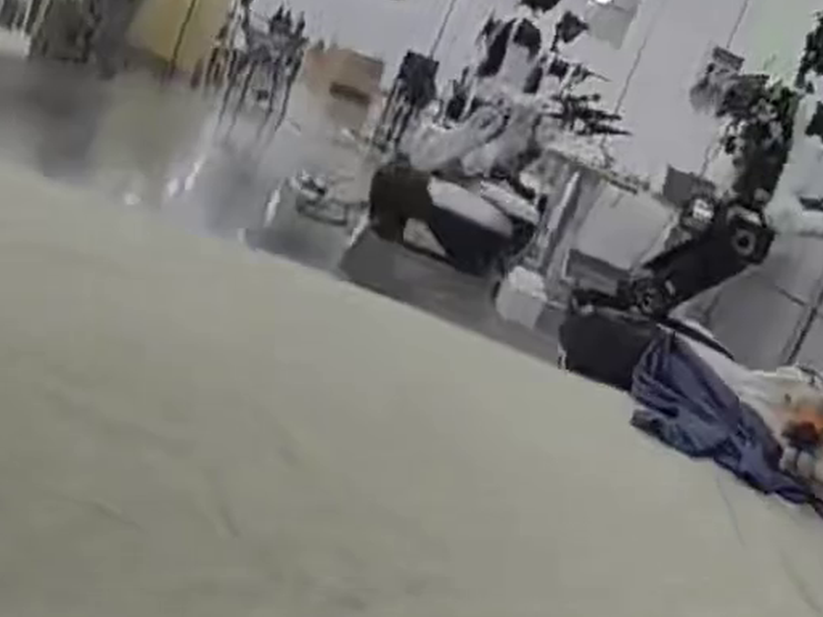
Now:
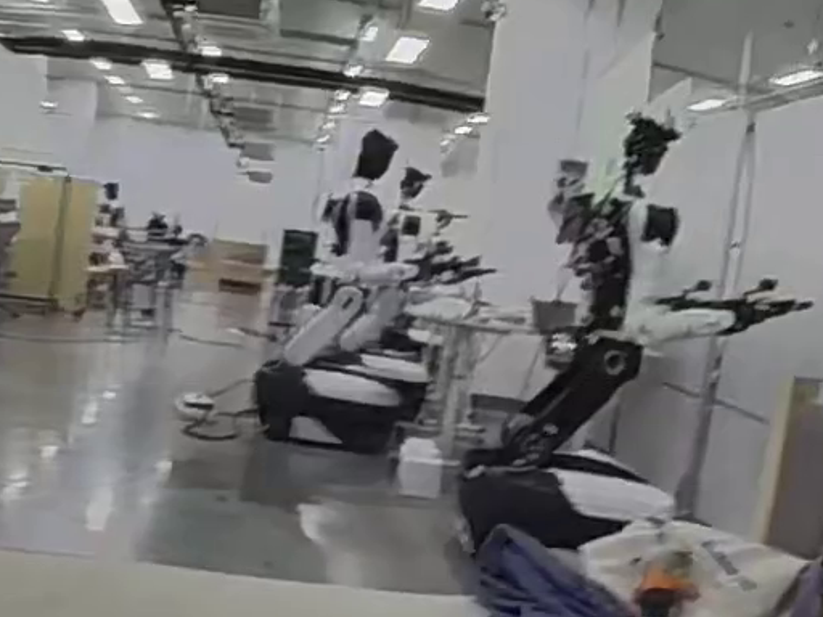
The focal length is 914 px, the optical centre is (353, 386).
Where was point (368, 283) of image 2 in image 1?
[510, 109]
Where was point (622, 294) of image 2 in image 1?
[772, 179]
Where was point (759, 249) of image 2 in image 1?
out of view
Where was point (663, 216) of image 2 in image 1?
out of view
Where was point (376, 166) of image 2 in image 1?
out of view
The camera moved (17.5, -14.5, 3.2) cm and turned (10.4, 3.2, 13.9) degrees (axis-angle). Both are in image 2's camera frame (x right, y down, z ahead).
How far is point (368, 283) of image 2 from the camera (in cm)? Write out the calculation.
Match in image 1: (510, 109)
Lens distortion: too large to triangulate
Depth by eye: about 434.3 cm
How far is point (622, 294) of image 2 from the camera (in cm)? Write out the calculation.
Match in image 1: (772, 179)
Lens distortion: too large to triangulate
Depth by eye: about 276.7 cm
